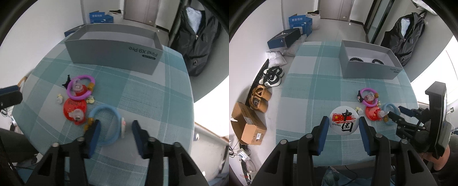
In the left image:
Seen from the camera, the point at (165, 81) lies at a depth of 16.1 centimeters.
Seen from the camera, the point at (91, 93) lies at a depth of 13.9 centimeters.
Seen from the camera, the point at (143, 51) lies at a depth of 12.1 centimeters.
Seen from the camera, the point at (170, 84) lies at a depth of 15.8 centimeters.
